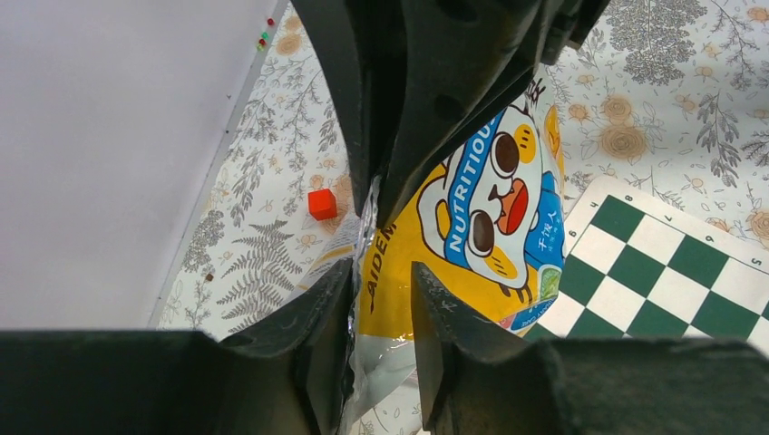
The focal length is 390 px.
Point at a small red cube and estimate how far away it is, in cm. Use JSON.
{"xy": [321, 198], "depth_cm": 42.9}
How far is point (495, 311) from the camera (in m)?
0.198
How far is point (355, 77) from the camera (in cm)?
9.6
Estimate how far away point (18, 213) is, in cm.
32.2
